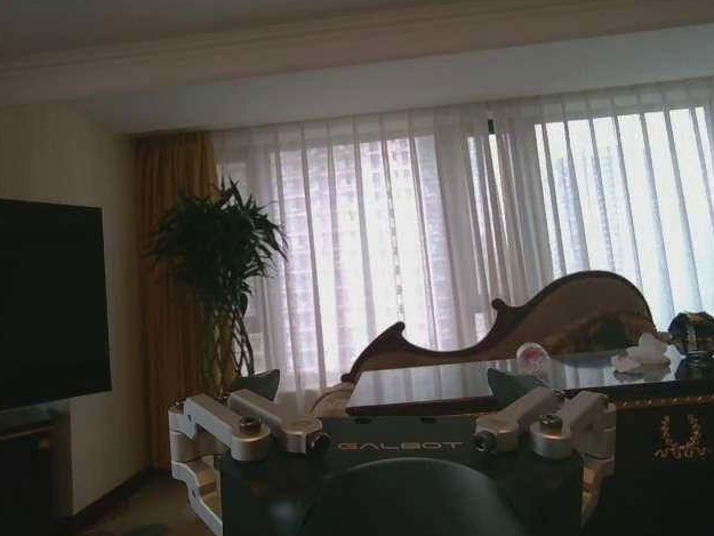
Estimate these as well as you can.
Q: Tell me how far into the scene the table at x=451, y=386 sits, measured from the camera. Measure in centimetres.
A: 92.9cm.
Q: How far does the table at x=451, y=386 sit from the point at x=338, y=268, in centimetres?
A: 224.5cm.
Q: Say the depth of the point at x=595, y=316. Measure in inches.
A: 86.4in.
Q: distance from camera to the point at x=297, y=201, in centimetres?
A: 319.9cm.
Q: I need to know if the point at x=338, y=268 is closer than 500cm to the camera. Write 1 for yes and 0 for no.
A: 1
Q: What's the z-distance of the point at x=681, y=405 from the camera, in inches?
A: 30.8in.
